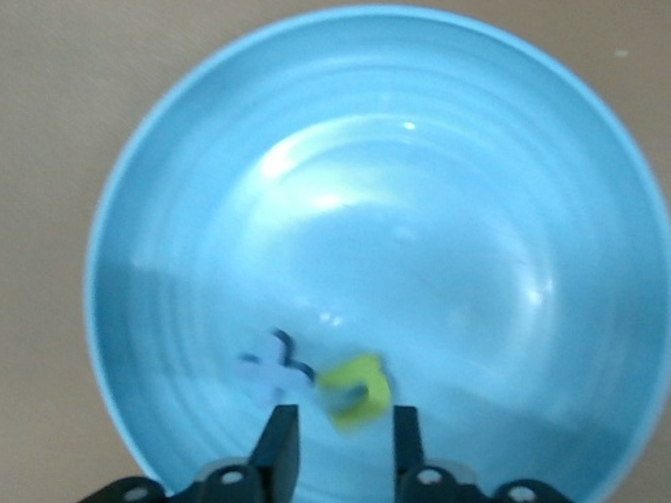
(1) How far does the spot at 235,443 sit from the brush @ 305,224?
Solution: not visible
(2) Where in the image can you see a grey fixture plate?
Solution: not in view
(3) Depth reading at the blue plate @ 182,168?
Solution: 19.3 cm
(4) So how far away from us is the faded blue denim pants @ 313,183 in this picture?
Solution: faded blue denim pants not visible
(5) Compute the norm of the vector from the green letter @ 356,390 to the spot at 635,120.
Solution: 14.5 cm
